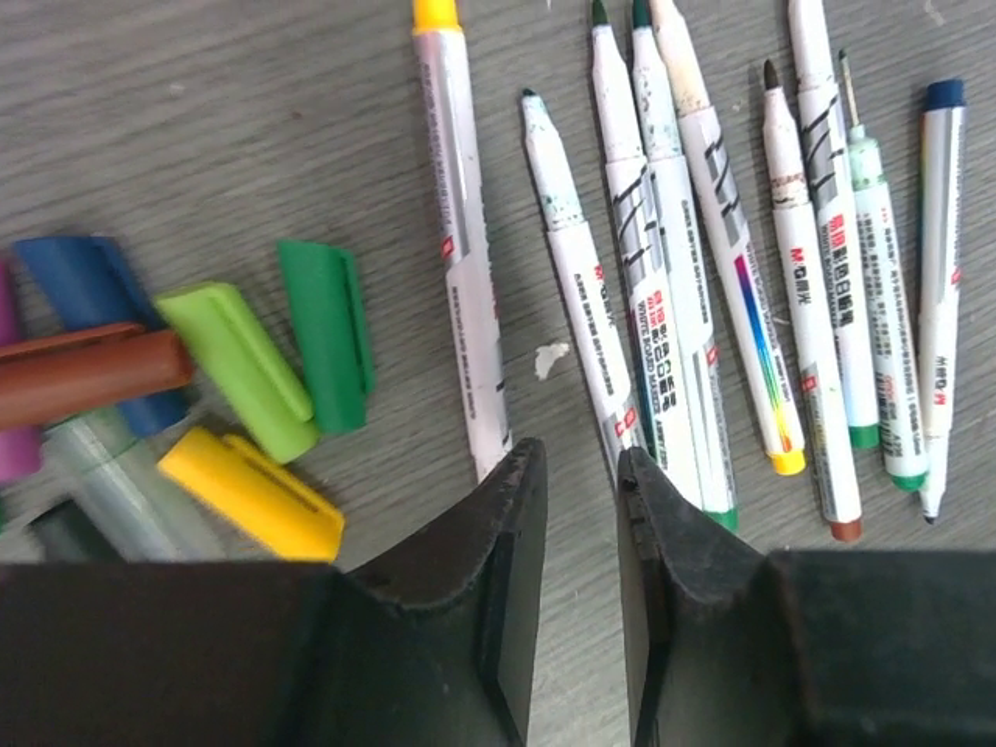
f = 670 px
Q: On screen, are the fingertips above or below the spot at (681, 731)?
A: Above
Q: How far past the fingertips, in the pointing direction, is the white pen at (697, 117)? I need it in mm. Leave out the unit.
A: 66
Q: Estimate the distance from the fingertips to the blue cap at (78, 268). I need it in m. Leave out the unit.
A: 0.103
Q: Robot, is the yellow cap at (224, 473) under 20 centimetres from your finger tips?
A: Yes
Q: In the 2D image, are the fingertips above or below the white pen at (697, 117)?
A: Below
